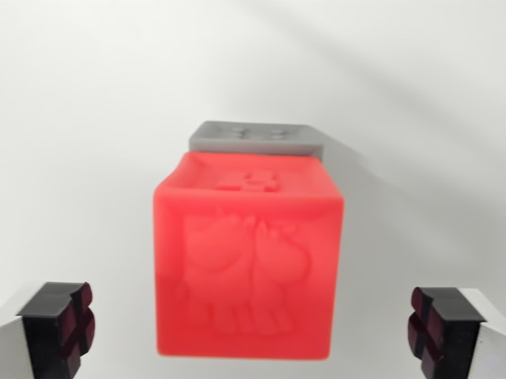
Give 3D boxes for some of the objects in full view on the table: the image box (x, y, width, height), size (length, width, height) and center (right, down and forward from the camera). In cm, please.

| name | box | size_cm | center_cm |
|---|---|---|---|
| red rubber block | [154, 152, 189, 207] | [5.3, 5.2, 10.3] | [-0.1, 1.1, 16.3] |

